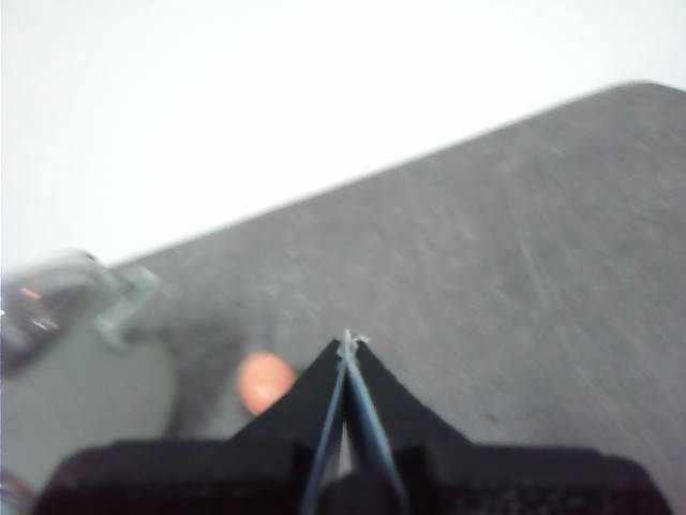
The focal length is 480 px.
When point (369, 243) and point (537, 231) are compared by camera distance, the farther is point (369, 243).
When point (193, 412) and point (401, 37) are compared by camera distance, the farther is point (401, 37).
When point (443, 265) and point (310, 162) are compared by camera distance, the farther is point (310, 162).
